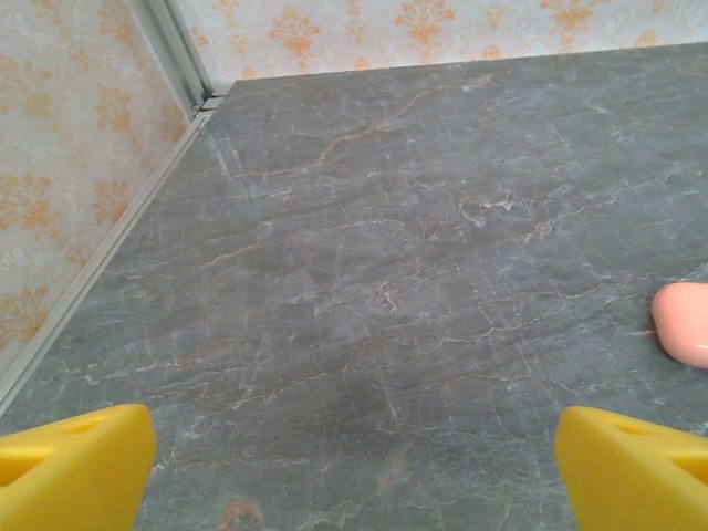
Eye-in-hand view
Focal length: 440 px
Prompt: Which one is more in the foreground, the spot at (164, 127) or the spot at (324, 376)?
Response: The spot at (324, 376).

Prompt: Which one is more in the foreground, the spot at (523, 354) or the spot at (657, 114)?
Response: The spot at (523, 354).

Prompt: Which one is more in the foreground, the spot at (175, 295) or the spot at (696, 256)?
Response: The spot at (696, 256).

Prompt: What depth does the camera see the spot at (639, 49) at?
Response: Roughly 40.0 cm.

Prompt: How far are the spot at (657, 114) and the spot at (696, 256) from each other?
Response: Roughly 14.7 cm.

